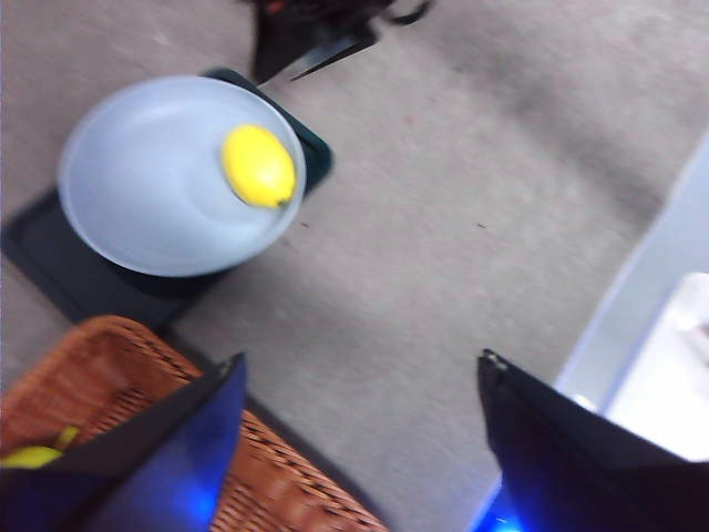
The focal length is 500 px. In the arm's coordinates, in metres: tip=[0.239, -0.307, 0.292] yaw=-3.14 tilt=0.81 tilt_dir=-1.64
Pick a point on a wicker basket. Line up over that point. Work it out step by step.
Wicker basket: at (101, 367)
Going straight down, the gripper lands at: (338, 462)
Error right in the picture: about -0.175 m
Error up in the picture: about 0.062 m
Picture right, in the arm's axes = (cos(yaw), sin(yaw)) = (cos(-3.14), sin(-3.14)) = (-1.000, -0.002)
Picture up, in the arm's axes = (-sin(yaw), cos(yaw)) = (0.002, -1.000)
Move = error right * picture right + error up * picture up = -0.175 * (-1.000, -0.002) + 0.062 * (0.002, -1.000) = (0.175, -0.062) m
Target = tip + move = (0.239, -0.307) + (0.175, -0.062) = (0.414, -0.369) m
Distance to move = sqrt(0.175^2 + (-0.062)^2) = 0.186 m
Lined up before the move (within 0.02 m)? 0.186 >= 0.02, so no
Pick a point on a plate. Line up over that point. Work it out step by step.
Plate: at (145, 188)
Going straight down, the gripper lands at: (338, 462)
Error right in the picture: about -0.179 m
Error up in the picture: about 0.231 m
Picture right, in the arm's axes = (cos(yaw), sin(yaw)) = (cos(-3.14), sin(-3.14)) = (-1.000, -0.002)
Picture up, in the arm's axes = (-sin(yaw), cos(yaw)) = (0.002, -1.000)
Move = error right * picture right + error up * picture up = -0.179 * (-1.000, -0.002) + 0.231 * (0.002, -1.000) = (0.179, -0.231) m
Target = tip + move = (0.239, -0.307) + (0.179, -0.231) = (0.418, -0.538) m
Distance to move = sqrt(0.179^2 + (-0.231)^2) = 0.292 m
Lined up before the move (within 0.02 m)? 0.292 >= 0.02, so no
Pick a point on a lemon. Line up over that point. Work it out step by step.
Lemon: at (257, 165)
Going straight down, the gripper lands at: (338, 462)
Error right in the picture: about -0.073 m
Error up in the picture: about 0.227 m
Picture right, in the arm's axes = (cos(yaw), sin(yaw)) = (cos(-3.14), sin(-3.14)) = (-1.000, -0.002)
Picture up, in the arm's axes = (-sin(yaw), cos(yaw)) = (0.002, -1.000)
Move = error right * picture right + error up * picture up = -0.073 * (-1.000, -0.002) + 0.227 * (0.002, -1.000) = (0.073, -0.227) m
Target = tip + move = (0.239, -0.307) + (0.073, -0.227) = (0.312, -0.534) m
Distance to move = sqrt(0.073^2 + (-0.227)^2) = 0.238 m
Lined up before the move (within 0.02 m)? 0.238 >= 0.02, so no
